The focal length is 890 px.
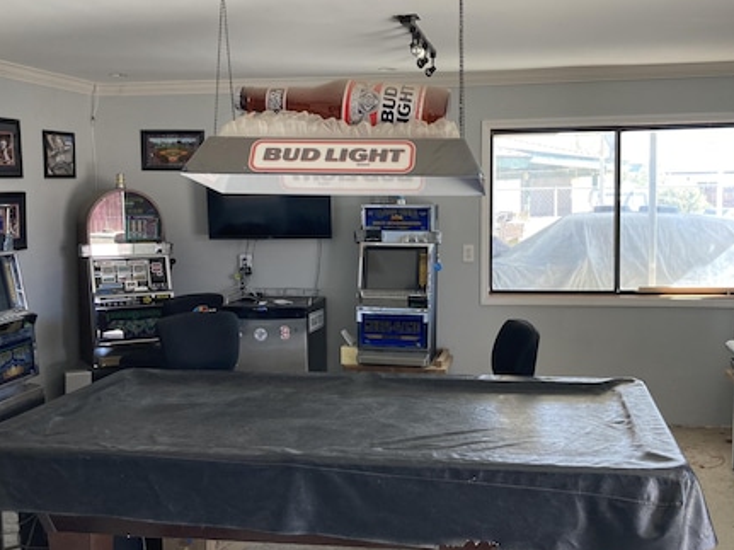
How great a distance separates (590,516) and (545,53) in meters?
3.34

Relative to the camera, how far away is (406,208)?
5.85m

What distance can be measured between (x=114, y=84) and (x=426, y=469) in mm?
4655

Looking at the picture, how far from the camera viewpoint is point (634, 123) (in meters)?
5.97

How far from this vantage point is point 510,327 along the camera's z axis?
176 inches

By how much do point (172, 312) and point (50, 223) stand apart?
105 cm

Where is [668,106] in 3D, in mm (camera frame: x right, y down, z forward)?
(2008, -1122, 5909)

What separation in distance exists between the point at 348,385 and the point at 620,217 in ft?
9.68

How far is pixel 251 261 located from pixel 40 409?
3065mm

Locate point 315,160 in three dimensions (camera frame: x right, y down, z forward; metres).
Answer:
(-0.19, -0.42, 3.30)

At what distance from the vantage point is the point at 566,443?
9.85 feet

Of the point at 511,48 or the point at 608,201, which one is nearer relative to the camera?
the point at 511,48

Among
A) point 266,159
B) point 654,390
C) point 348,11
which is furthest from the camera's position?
point 654,390

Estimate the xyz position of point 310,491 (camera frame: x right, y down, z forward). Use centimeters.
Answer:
(-18, 69, 282)

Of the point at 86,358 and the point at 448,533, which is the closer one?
the point at 448,533

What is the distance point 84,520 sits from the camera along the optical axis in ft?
10.2

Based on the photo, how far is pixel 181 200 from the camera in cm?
654

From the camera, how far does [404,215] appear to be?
5857 millimetres

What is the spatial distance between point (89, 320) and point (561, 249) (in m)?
3.27

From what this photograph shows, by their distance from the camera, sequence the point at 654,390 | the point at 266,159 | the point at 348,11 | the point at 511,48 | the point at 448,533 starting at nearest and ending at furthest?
the point at 448,533
the point at 266,159
the point at 348,11
the point at 511,48
the point at 654,390

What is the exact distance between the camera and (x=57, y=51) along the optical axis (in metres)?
5.10

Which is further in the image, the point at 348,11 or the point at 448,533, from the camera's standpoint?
the point at 348,11

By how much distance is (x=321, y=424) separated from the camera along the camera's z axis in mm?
3305
